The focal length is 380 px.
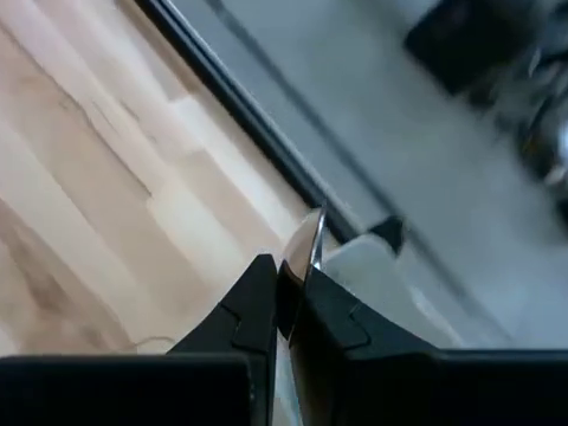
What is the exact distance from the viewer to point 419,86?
2.478 m

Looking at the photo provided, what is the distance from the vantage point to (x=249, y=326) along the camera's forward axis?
66 millimetres

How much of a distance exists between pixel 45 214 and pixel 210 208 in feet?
0.443

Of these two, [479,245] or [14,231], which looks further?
[479,245]

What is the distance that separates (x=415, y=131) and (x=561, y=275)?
1228 millimetres

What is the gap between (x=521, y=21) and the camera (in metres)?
2.453

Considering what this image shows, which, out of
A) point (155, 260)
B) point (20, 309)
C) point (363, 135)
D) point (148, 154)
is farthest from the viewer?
point (363, 135)

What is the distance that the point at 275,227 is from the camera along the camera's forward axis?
0.382 meters

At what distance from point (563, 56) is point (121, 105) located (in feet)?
10.834

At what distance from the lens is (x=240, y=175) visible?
38.5 cm

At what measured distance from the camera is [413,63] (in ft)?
8.376

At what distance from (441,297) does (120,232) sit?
1.754 m

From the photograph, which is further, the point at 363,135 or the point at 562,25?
the point at 562,25

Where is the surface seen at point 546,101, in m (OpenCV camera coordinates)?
(1.814, -0.778, 2.830)

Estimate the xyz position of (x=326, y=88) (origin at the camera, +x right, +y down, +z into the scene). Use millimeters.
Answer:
(215, -654, 2048)

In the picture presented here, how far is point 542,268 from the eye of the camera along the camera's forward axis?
2.341 m

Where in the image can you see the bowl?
(309, 237)

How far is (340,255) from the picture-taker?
321 mm
